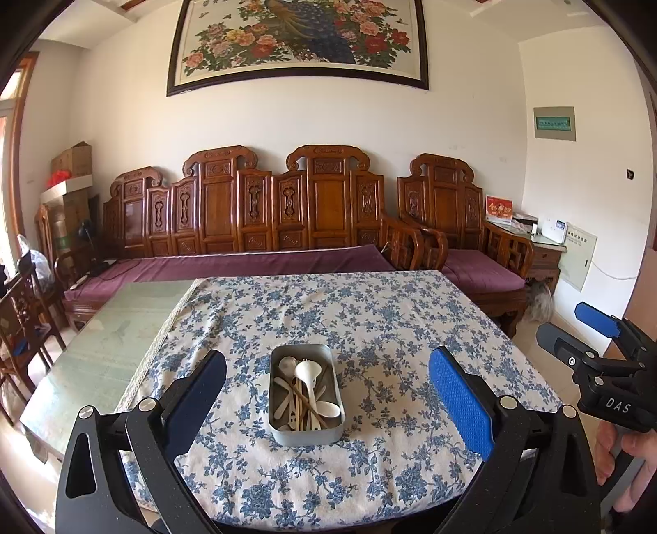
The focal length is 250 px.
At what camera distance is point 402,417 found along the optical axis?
40.2 centimetres

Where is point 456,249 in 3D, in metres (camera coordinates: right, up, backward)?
(0.899, 0.213, -1.603)

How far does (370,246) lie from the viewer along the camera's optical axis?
1555 mm

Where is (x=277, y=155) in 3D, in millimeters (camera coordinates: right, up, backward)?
(-319, 778, -1435)

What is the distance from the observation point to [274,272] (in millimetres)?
1226

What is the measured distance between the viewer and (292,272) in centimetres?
122.6

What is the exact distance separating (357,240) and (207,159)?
1108mm

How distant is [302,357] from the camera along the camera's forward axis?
519 mm

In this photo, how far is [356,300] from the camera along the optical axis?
78.2 cm

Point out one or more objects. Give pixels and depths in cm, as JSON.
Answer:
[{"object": "white spoon", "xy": [306, 371], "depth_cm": 45.3}, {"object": "floral cloth", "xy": [369, 472], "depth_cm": 30.6}, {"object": "grey tin", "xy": [306, 396], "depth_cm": 44.1}, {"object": "table", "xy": [390, 321], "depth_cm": 68.3}]

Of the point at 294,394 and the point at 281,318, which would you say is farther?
the point at 281,318

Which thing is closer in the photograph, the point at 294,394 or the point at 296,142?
the point at 294,394

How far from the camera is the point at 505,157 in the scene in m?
1.501

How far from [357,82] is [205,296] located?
1.537m

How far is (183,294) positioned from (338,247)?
39.31 inches

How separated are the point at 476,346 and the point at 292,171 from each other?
4.462ft

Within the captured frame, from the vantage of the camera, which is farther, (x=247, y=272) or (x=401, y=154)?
(x=401, y=154)

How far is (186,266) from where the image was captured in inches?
50.86
